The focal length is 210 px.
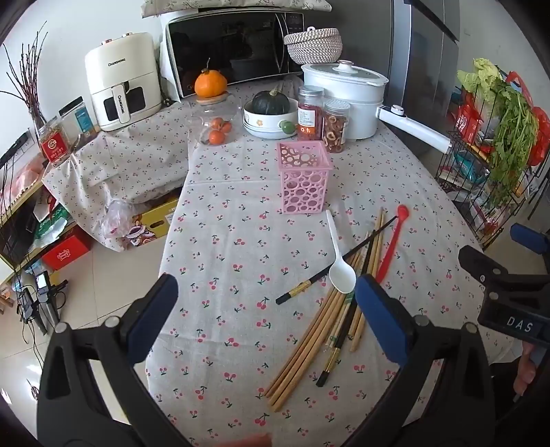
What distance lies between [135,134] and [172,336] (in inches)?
22.65

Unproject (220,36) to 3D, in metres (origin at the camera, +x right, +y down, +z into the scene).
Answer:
(-0.127, -0.508, 0.427)

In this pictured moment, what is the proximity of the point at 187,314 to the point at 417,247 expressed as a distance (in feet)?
1.201

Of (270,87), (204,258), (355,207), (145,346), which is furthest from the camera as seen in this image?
(270,87)

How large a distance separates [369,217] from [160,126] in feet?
2.039

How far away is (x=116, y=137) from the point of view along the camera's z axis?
1.598 ft

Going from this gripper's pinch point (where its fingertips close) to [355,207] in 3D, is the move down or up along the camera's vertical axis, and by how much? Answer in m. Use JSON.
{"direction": "up", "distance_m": 0.050}

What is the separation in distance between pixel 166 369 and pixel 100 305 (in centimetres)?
61.4

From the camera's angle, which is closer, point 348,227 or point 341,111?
point 348,227

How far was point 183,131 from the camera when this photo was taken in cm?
61.2

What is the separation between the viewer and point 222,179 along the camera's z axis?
424mm

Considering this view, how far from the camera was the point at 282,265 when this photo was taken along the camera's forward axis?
292 mm

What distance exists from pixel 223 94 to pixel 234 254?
15.31 inches

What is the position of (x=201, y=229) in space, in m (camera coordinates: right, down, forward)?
(-0.108, 0.023, 0.345)

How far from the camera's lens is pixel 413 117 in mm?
634

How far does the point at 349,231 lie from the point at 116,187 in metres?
0.667

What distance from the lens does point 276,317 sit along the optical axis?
241 millimetres

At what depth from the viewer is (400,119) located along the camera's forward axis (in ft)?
1.287

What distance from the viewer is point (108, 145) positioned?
484mm

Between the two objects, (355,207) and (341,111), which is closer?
(355,207)

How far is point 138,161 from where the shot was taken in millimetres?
563

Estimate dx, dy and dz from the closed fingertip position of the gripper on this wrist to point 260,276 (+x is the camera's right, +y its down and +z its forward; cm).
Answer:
(-0.7, 4.8, 15.2)

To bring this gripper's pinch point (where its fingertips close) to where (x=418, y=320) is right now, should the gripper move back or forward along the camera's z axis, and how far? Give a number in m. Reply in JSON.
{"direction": "back", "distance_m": 0.069}

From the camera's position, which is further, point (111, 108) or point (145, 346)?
point (111, 108)

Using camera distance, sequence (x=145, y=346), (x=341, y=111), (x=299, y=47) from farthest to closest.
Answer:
1. (x=299, y=47)
2. (x=341, y=111)
3. (x=145, y=346)

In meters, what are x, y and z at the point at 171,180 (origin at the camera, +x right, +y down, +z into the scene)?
(-0.311, -0.119, 0.640)

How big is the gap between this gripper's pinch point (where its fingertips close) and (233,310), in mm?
153
